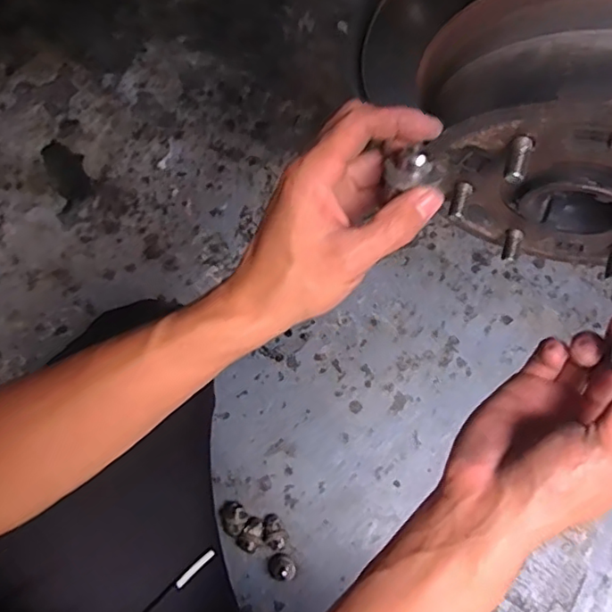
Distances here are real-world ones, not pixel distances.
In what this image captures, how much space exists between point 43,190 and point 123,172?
0.11 metres

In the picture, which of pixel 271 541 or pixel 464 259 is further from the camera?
pixel 464 259

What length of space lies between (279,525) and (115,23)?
2.398 feet

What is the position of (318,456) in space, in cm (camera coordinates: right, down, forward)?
(1.6, 18.3, 71.5)

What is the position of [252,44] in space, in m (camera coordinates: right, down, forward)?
(-0.081, -0.393, 0.881)

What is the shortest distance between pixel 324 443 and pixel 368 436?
5.5cm

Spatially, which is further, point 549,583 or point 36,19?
point 36,19

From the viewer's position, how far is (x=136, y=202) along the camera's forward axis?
2.596ft

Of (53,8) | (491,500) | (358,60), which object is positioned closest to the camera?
(491,500)

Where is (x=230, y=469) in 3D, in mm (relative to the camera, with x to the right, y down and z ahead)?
(-91, 198, 711)

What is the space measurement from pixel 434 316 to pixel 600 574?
357 mm

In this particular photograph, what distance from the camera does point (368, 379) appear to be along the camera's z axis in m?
0.74

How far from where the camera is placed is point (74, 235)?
2.551ft

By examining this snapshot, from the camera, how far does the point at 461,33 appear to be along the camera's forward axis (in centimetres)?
34.6

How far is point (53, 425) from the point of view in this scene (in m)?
0.31

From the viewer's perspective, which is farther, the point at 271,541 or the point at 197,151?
the point at 197,151

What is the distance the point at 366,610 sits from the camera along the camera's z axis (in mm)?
295

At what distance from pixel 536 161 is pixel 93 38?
73.5cm

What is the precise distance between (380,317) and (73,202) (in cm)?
43.7

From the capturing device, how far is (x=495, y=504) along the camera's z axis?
0.28 metres

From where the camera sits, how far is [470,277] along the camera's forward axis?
30.57 inches

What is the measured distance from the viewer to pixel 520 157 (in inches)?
12.59

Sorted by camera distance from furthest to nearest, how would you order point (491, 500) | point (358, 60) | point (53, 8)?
1. point (53, 8)
2. point (358, 60)
3. point (491, 500)
